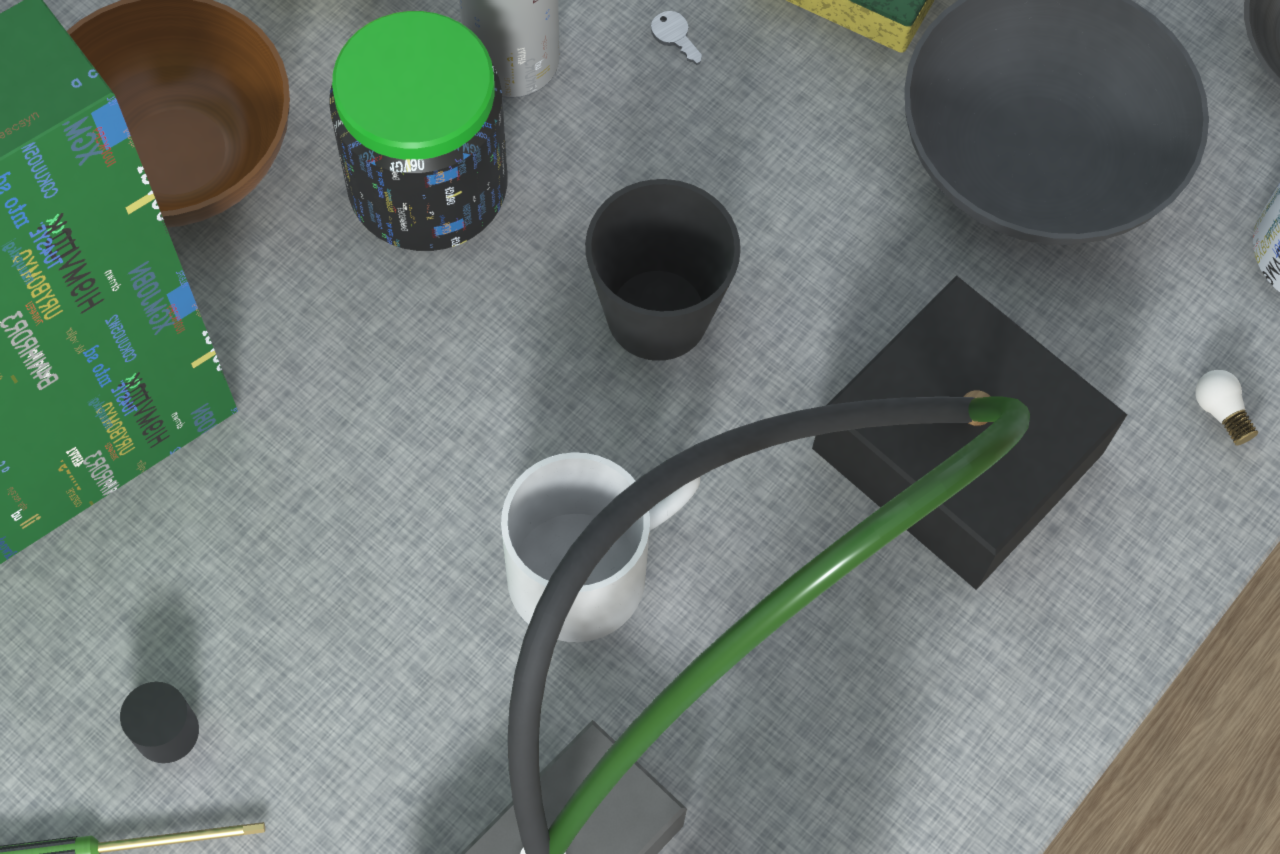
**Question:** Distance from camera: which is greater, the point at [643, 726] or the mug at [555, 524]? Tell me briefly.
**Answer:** Looks like the mug at [555, 524].

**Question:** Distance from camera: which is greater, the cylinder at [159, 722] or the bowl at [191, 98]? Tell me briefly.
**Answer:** Looks like the bowl.

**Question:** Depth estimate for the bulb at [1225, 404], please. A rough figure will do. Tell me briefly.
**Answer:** It's 106 centimetres away.

